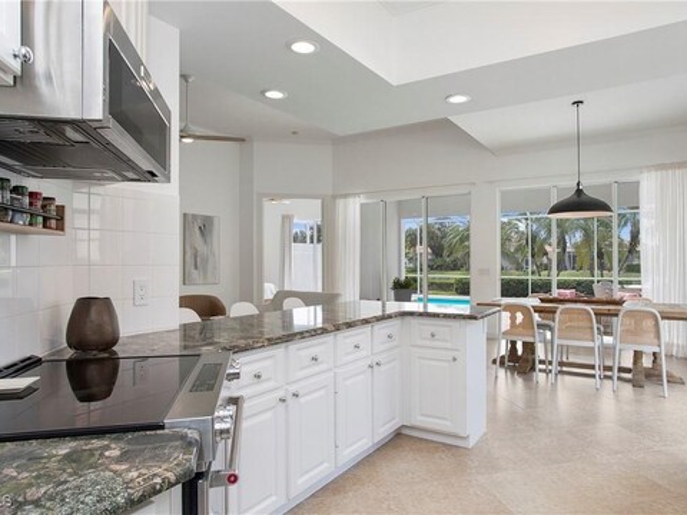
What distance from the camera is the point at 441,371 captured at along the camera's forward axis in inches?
110

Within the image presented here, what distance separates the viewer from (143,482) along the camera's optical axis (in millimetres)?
784

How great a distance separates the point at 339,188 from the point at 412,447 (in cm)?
554

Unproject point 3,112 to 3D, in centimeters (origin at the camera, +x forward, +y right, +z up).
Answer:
(99, -70, 30)

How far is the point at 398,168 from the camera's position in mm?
7221

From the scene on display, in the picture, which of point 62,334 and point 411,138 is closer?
point 62,334

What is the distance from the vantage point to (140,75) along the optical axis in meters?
1.37

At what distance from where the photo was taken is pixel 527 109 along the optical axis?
4.66 metres

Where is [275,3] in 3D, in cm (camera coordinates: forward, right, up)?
(213, -31, 120)

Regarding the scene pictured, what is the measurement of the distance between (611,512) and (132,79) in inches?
105

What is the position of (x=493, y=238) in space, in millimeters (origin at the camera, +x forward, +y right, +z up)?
(6412, 2253, 289)

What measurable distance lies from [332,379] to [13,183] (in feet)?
5.16

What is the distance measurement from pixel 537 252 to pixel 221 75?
5.27m

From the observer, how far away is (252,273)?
23.2 feet

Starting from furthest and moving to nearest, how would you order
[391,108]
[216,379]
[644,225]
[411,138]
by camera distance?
[411,138] → [644,225] → [391,108] → [216,379]

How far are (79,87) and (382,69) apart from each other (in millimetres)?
2261

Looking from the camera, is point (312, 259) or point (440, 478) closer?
point (440, 478)

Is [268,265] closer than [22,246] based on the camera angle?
No

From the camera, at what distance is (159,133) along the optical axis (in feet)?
5.42

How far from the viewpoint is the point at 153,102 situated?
152cm

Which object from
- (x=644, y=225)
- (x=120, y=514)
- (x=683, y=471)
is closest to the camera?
(x=120, y=514)

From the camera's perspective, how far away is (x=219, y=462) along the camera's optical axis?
1428mm

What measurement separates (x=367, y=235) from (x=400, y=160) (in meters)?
1.59
